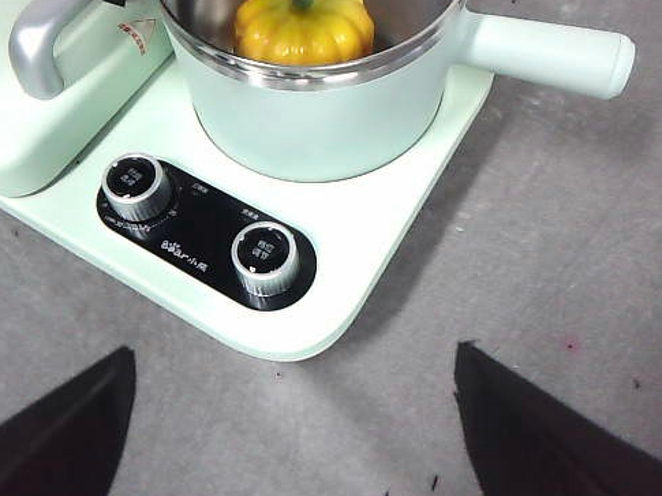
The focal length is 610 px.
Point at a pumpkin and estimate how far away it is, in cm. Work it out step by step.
Pixel: (305, 18)
Edges: (236, 16), (369, 16)
Apparent size = 369 - 236 = 133 px
Actual size ~ 7.5 cm
Distance = focal length * actual size / apparent size = 610 * 7.5 / 133 = 34.4 cm
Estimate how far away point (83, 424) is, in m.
0.097
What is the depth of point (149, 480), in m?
0.327
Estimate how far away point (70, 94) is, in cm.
34.5
